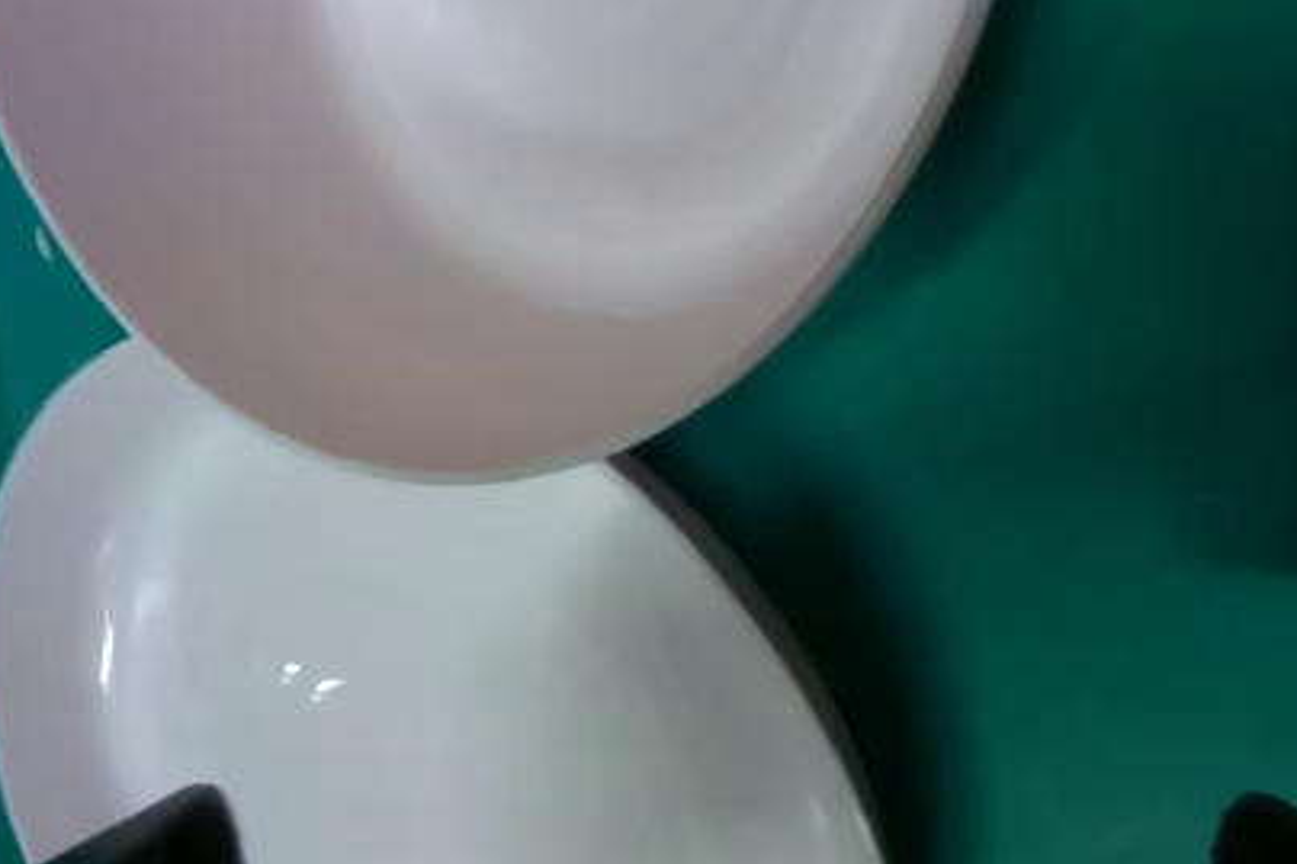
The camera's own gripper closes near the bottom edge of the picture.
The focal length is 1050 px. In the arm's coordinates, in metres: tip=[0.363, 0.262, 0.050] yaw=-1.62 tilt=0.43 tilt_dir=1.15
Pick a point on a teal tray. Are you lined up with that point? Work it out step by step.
Teal tray: pixel (1041, 480)
Spot straight below the gripper: (883, 616)
Offset right in the picture ≈ 0.019 m
Offset up in the picture ≈ 0.022 m
Picture right, in the arm's axes = (cos(yaw), sin(yaw)) = (cos(-1.62), sin(-1.62)) = (-0.049, -0.999)
Picture up, in the arm's axes = (-sin(yaw), cos(yaw)) = (0.999, -0.049)
Move = offset right * picture right + offset up * picture up = 0.019 * (-0.049, -0.999) + 0.022 * (0.999, -0.049) = (0.021, -0.020) m
Goal = tip + move = (0.363, 0.262) + (0.021, -0.020) = (0.384, 0.242) m
Distance to move = sqrt(0.021^2 + (-0.020)^2) = 0.029 m
Lined up (within 0.02 m)? 0.029 >= 0.02, so no
